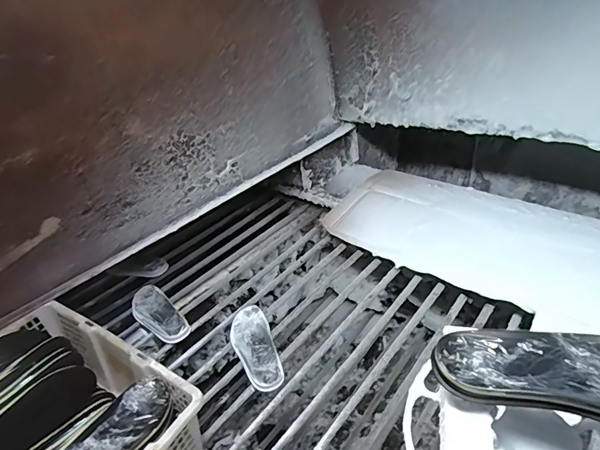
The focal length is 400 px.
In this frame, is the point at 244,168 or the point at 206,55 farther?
the point at 244,168

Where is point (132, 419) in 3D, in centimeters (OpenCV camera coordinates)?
(-25.4, 29.5, 60.8)

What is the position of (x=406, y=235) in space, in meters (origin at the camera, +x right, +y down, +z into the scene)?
(0.317, 0.031, 1.199)

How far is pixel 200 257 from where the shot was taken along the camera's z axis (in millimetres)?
1312

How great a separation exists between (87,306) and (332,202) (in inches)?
32.75

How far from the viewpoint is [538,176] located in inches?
64.03

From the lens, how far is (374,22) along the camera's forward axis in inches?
48.64

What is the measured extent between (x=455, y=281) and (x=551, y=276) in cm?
21.9

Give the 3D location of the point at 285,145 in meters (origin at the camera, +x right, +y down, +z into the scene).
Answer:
(-0.049, -0.265, 1.335)

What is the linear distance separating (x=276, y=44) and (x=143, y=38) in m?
0.416

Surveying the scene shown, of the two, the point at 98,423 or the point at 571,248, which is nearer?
the point at 98,423

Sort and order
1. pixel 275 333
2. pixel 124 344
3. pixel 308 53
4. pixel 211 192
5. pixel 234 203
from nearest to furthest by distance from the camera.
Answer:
1. pixel 124 344
2. pixel 275 333
3. pixel 211 192
4. pixel 308 53
5. pixel 234 203

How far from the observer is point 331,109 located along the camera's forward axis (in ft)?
4.848

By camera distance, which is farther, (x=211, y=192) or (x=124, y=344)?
(x=211, y=192)

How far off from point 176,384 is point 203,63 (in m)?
0.774

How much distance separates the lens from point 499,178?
172.1 centimetres

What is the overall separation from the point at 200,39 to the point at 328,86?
21.60 inches

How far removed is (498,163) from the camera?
1680 mm

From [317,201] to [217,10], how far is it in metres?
0.696

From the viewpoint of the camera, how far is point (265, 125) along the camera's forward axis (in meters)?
1.257

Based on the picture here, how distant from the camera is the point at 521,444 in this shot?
425 mm

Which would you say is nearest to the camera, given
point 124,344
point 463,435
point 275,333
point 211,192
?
point 463,435

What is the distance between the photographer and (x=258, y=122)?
123.1 cm
